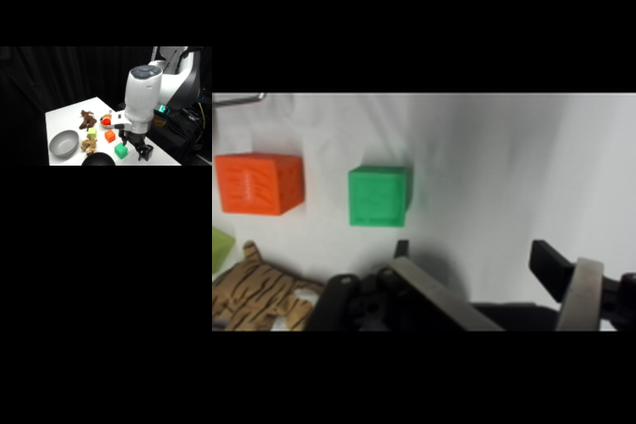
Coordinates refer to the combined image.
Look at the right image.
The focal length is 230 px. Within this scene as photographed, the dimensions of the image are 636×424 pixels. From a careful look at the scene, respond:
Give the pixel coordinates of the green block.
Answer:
[379, 196]

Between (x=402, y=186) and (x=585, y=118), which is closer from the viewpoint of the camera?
(x=402, y=186)

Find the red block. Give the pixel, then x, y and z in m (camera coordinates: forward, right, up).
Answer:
[260, 184], at (0.214, -0.154, 0.028)

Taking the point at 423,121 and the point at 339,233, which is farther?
the point at 339,233

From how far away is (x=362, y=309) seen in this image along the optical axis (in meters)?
0.098

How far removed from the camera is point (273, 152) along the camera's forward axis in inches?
9.96

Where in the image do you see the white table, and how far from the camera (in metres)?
(496,152), 0.261 metres

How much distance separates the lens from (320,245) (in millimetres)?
286

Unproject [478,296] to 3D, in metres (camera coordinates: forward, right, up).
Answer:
(0.314, 0.073, -0.112)

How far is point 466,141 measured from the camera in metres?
0.257

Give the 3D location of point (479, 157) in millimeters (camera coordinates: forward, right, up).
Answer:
(262, 63, 65)

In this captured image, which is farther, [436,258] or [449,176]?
[436,258]

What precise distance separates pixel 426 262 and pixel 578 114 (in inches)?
9.61

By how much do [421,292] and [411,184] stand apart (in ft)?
0.630

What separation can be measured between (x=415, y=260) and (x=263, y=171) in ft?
0.619

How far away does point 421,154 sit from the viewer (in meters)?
0.259

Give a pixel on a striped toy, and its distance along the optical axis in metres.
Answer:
[254,288], 0.250 metres

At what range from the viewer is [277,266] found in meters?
0.291

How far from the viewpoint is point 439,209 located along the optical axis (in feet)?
0.911

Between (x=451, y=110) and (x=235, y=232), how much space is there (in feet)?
0.958

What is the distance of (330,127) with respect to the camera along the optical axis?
0.814 feet
